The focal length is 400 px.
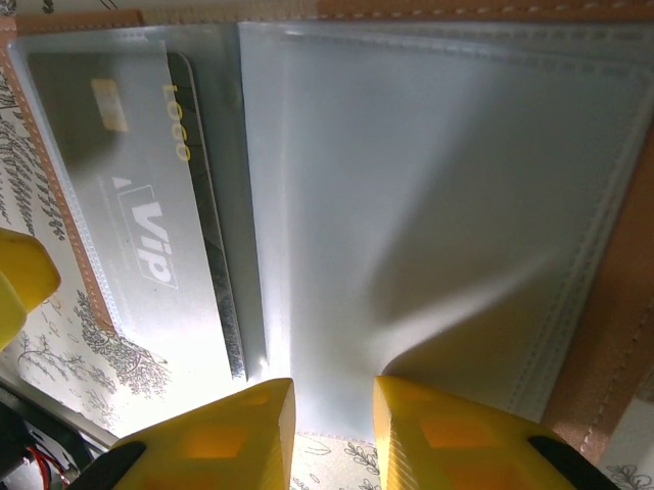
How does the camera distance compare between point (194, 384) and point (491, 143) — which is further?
point (194, 384)

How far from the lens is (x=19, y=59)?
0.326 feet

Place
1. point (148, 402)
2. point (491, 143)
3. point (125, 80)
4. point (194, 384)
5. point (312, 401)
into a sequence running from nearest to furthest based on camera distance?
point (491, 143) < point (125, 80) < point (312, 401) < point (194, 384) < point (148, 402)

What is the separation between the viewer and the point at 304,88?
0.07 m

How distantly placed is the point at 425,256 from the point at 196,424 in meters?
0.05

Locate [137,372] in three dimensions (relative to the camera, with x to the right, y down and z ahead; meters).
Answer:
(-0.086, 0.057, 0.176)

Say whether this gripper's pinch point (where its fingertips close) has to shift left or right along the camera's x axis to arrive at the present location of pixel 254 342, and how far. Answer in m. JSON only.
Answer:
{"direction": "left", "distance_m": 0.022}

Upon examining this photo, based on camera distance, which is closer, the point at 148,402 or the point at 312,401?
the point at 312,401

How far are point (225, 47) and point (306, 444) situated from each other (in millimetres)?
121

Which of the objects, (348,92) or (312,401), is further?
(312,401)

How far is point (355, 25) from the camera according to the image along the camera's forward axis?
62mm

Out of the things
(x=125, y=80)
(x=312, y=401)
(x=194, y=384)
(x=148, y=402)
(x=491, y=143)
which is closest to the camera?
(x=491, y=143)

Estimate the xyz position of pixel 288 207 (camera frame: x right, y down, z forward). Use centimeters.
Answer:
(-0.8, -0.8, 8.2)

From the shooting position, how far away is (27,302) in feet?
0.34

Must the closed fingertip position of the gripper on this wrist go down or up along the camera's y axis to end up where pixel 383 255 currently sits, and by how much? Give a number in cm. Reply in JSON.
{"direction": "up", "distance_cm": 3.3}

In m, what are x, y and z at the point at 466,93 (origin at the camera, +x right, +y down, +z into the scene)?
(0.020, -0.022, 0.059)

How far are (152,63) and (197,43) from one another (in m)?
0.01

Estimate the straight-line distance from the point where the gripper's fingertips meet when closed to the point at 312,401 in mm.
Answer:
23

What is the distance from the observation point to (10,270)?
3.94 inches

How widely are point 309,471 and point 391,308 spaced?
92 mm

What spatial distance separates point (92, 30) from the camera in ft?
0.30

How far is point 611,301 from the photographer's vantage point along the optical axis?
64mm

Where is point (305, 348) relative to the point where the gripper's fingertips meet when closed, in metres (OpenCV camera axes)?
(-0.008, -0.009, 0.008)

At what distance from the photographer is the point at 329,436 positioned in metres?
0.12

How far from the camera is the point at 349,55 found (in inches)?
2.51
